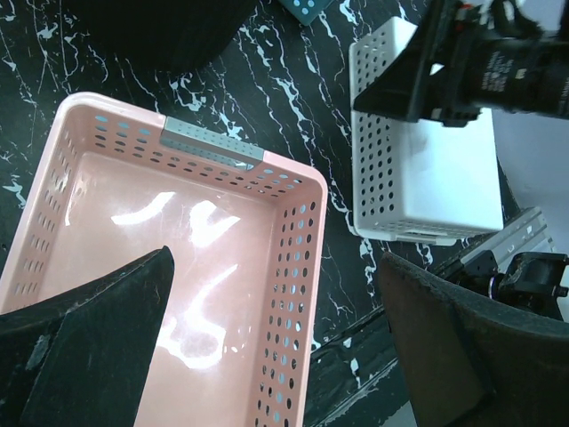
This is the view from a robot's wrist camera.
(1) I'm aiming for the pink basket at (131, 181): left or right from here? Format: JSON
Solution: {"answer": "left"}
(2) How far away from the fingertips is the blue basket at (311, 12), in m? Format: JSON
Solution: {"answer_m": 0.430}
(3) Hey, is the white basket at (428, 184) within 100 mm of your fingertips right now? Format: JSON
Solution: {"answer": false}
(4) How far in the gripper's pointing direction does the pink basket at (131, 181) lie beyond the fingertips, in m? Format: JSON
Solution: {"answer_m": 0.143}
